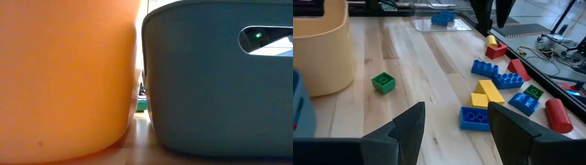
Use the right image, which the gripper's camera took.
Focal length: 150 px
how far do I still have to push forward to be even with the single green block at pixel x=383, y=82
Answer in a sentence.
Along the gripper's pointing direction, the single green block at pixel x=383, y=82 lies ahead of the fingertips by 16.5 centimeters.
What lateral offset separates the single green block at pixel x=383, y=82 from the gripper's fingertips? Answer in a sentence.
Centering the tool tip on the single green block at pixel x=383, y=82 calls for a sideways translation of 12.2 centimeters to the left.
